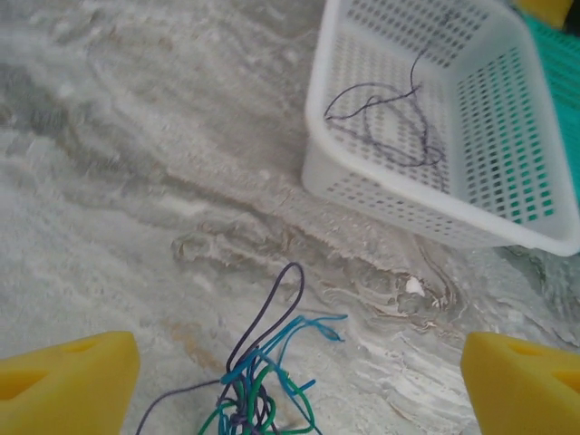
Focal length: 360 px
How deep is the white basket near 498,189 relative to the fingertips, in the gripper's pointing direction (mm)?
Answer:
283 millimeters
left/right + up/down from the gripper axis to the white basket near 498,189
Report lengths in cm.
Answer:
21.1 centimeters right, 6.2 centimeters down
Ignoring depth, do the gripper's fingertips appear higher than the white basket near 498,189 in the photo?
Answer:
no
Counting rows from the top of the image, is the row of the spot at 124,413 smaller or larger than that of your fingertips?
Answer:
larger
